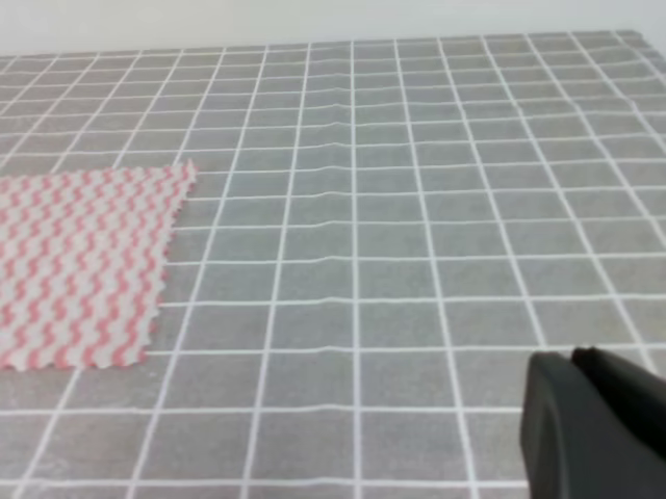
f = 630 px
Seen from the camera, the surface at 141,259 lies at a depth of 36.9cm.
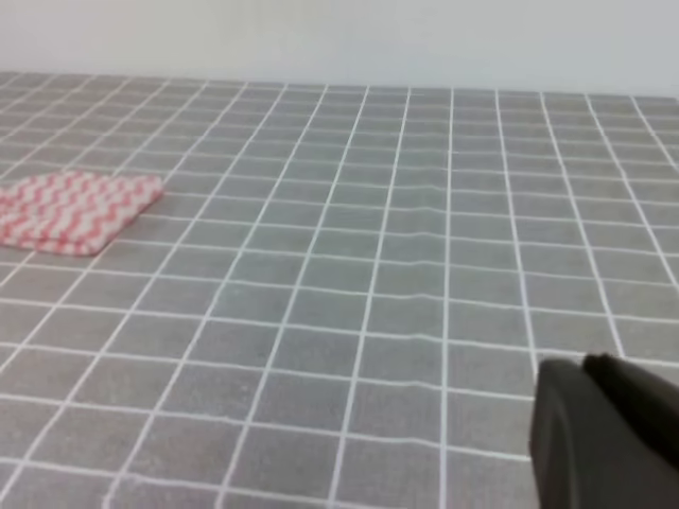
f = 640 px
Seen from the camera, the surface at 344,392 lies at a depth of 31.0cm.
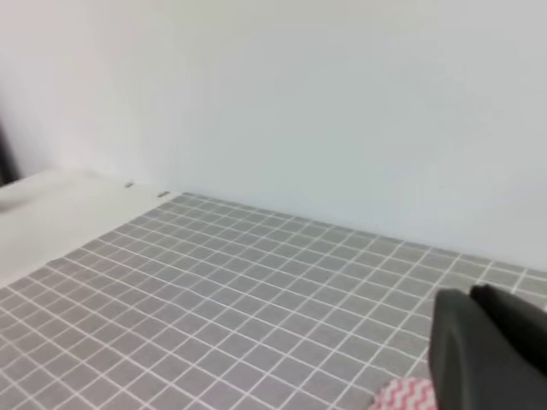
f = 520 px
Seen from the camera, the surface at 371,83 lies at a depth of 74.1cm.
